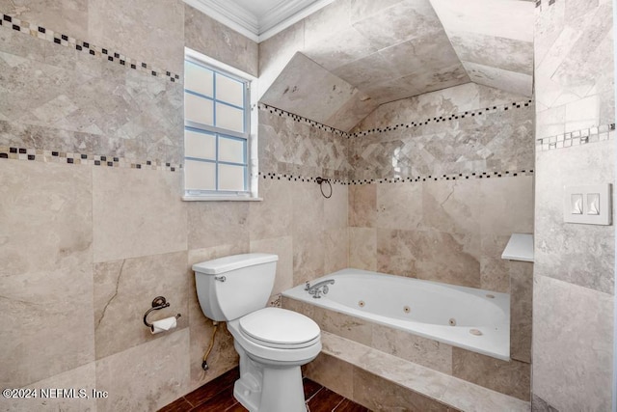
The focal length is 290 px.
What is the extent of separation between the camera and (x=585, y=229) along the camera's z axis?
92 cm

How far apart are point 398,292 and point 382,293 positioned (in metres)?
0.15

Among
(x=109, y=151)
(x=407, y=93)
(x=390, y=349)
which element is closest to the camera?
(x=109, y=151)

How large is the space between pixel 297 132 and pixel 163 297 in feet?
5.43

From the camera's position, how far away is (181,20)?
178 centimetres

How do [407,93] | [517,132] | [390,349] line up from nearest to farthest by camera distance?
[390,349] < [517,132] < [407,93]

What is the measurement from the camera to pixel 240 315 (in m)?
1.85

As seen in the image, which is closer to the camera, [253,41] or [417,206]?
[253,41]

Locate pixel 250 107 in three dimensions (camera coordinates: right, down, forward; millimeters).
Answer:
(-461, -777, 2262)

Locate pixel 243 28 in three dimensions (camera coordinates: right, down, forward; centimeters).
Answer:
(-48, -132, 213)

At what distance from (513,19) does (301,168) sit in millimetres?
1709

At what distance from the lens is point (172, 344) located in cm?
175

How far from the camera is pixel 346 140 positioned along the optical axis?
314cm

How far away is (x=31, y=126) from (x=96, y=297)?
2.79 ft

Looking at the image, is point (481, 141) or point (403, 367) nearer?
point (403, 367)

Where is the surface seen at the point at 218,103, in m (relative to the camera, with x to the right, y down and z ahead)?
(-0.66, -0.75, 2.10)

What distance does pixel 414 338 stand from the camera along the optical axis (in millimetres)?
1694

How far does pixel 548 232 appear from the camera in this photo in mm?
1041

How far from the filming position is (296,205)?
8.36 feet

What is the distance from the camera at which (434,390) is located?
4.85ft

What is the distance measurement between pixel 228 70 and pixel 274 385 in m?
2.08

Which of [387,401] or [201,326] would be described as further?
[201,326]

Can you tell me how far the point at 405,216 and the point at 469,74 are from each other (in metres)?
1.29
